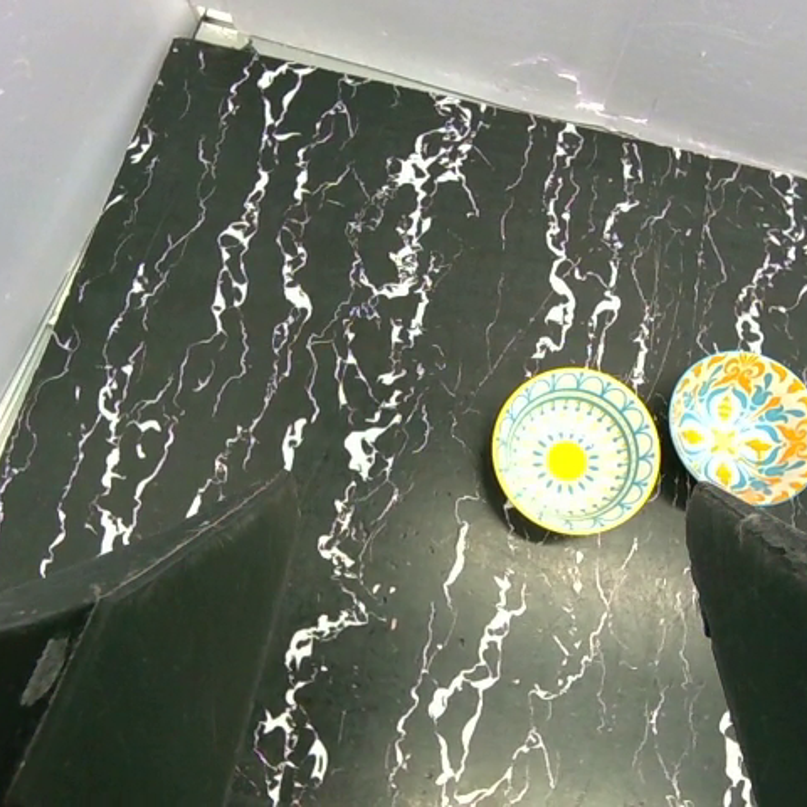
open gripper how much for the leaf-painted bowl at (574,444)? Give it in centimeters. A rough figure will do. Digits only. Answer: 12
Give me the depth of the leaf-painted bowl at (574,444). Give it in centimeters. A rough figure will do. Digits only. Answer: 52
